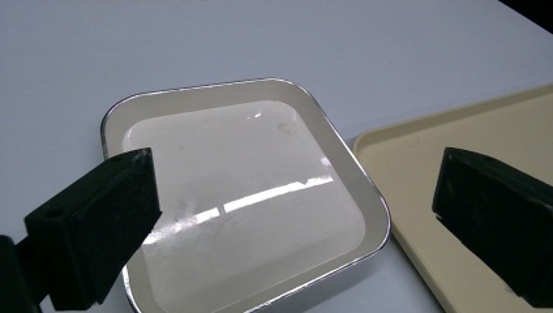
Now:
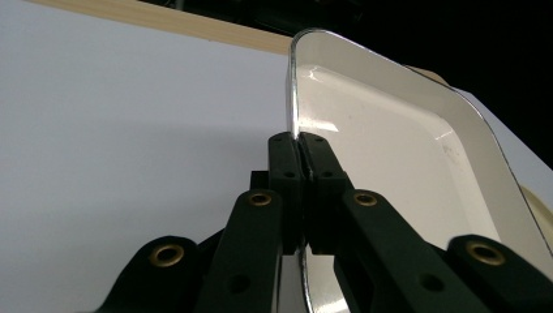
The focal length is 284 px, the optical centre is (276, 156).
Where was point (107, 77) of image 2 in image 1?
[111, 59]
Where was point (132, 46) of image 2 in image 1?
[125, 22]
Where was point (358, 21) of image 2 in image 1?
out of view
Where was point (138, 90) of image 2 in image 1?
[146, 66]
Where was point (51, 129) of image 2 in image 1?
[73, 122]
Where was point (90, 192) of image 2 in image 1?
hidden
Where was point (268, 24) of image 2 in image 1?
out of view
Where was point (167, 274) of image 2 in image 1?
on the gripper
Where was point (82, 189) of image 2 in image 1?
hidden
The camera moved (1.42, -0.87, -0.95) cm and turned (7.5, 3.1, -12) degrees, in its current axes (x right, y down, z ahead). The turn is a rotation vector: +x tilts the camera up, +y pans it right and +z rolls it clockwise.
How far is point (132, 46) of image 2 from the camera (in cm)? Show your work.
In image 1: (125, 22)
Lens distortion: small
With the camera's turn undone = (125, 22) rotated by (-7.5, -3.1, 12) degrees = (141, 33)
Disparity in y = 33 - 46 = -13 px
Pixels from centre = 33 - 156 = -123 px
Depth = (focal length * move down - pixels from centre * move ahead) / disparity = (284 * (-0.87) - (-123) * (-0.95)) / (-13) = (-247.08 - 116.85) / (-13) = -363.93 / (-13) = 28.0 cm
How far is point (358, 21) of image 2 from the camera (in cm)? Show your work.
In image 1: out of view, so can't triangulate
Depth ≈ 126.9 cm
